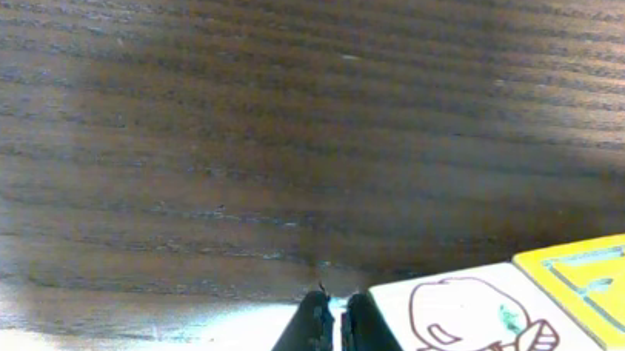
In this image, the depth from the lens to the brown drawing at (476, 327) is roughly 8.5 cm.
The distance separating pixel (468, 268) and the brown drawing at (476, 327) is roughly 2.5 cm.
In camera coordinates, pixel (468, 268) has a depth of 10.9 cm.
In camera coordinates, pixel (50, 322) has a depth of 10.0 cm.
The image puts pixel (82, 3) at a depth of 8.5 cm.
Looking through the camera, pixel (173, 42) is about 8.9 cm away.
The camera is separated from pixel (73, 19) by 8.6 cm.
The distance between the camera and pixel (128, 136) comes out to 9.2 cm.
